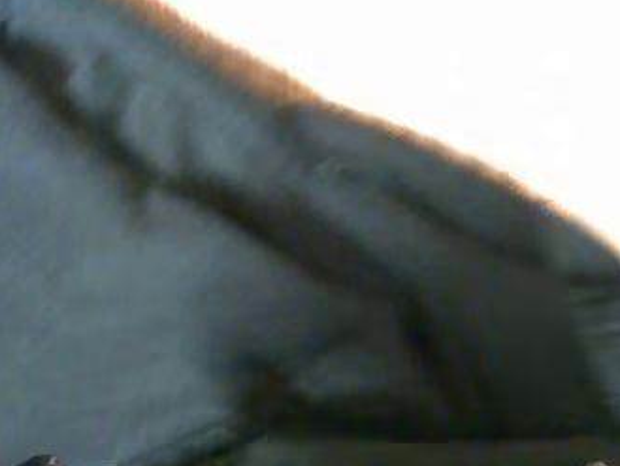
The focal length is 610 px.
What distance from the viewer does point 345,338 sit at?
0.430 feet

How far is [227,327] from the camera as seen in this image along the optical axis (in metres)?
0.136

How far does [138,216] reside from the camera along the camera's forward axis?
0.143 meters

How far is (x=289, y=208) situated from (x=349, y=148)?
1.9cm

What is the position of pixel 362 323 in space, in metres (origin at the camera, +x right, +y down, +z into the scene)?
(0.011, 0.020, 0.131)

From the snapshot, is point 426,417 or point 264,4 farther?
point 264,4

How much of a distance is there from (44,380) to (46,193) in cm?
4.5

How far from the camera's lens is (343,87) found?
0.497 feet

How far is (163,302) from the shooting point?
0.141m

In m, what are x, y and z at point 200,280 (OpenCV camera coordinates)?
(-0.025, 0.011, 0.138)

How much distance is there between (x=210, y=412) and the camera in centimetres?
13.5

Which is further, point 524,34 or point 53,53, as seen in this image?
point 53,53

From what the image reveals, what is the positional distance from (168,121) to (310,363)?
0.067 meters

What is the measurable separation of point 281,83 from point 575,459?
108mm

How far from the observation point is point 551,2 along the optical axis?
13.0 cm

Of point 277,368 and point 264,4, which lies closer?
point 277,368

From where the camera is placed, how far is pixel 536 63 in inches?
5.25

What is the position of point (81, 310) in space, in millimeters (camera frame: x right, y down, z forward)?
(-54, 19, 146)

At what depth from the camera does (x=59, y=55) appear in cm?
16.0

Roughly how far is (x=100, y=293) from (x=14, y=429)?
43 mm
